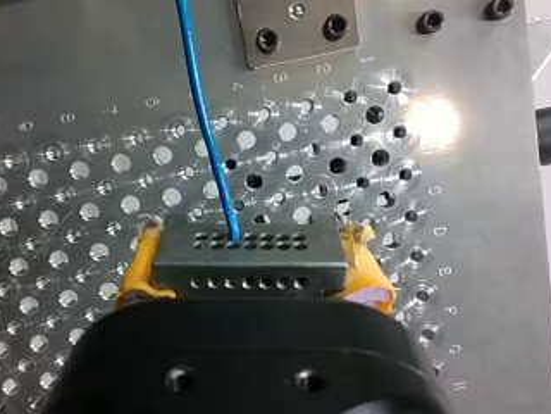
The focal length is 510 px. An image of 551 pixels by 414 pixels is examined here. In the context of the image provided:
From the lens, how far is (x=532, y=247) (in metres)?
0.255

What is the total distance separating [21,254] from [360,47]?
0.188 m

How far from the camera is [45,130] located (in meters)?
0.238

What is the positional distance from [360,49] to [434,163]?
0.207ft

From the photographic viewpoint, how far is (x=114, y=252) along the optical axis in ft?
0.813

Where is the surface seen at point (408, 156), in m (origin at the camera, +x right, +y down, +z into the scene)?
(0.062, -0.024, 0.246)

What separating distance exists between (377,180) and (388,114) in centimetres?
3.1

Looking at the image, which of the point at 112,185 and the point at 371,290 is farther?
the point at 112,185

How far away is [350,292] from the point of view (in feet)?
0.370

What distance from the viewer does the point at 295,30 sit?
23.1 centimetres

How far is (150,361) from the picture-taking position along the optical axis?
73 mm

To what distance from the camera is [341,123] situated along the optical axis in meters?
0.243

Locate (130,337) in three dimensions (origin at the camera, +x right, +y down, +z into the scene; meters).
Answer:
(-0.022, 0.020, 0.077)

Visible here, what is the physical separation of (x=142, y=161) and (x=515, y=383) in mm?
216

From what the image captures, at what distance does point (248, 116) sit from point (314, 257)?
140 mm

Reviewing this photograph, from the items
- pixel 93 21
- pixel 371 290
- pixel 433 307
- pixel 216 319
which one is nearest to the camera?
pixel 216 319

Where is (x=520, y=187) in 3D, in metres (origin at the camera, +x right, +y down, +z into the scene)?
(0.115, -0.009, 0.251)

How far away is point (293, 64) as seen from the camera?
0.777 feet

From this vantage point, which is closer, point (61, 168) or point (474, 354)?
point (61, 168)

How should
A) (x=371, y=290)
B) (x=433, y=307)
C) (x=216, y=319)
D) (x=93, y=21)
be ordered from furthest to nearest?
(x=433, y=307) > (x=93, y=21) > (x=371, y=290) > (x=216, y=319)

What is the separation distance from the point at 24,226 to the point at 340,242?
0.185 meters

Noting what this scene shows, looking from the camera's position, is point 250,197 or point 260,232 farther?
point 250,197

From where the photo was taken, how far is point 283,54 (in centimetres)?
23.2
